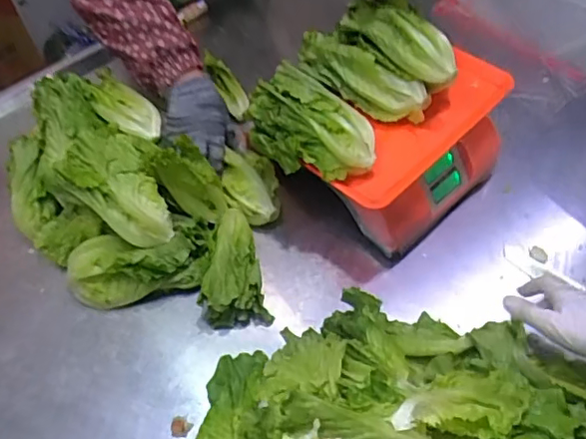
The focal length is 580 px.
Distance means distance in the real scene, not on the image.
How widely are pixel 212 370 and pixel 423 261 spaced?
303mm

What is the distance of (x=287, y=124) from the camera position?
0.682 meters

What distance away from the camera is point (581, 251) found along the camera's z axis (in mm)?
775

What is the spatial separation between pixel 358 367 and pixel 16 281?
459 millimetres

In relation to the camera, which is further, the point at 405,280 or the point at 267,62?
the point at 267,62

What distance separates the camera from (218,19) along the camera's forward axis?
3.385 feet

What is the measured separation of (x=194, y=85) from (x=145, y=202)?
17.8cm

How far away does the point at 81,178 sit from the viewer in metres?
0.678

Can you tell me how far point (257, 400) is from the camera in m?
0.567

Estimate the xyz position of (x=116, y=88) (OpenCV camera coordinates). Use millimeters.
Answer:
(-241, -179, 786)

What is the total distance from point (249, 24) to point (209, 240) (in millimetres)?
502

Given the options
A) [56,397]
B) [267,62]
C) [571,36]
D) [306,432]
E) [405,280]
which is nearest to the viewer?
[306,432]

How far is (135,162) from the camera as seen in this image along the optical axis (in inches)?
27.85

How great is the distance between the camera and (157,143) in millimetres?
776

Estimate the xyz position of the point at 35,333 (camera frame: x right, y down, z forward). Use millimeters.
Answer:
(-317, 141, 710)

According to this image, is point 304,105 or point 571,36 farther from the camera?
point 571,36

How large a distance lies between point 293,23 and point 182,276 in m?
0.579

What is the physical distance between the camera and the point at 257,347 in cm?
69.2

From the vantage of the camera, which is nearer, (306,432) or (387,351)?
(306,432)

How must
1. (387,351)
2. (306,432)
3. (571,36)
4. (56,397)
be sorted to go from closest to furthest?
(306,432)
(387,351)
(56,397)
(571,36)

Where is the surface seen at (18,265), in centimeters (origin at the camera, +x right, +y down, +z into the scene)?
(-36.4, 6.2, 76.4)

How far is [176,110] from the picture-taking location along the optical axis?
76.0 cm

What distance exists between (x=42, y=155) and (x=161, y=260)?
23.1 cm
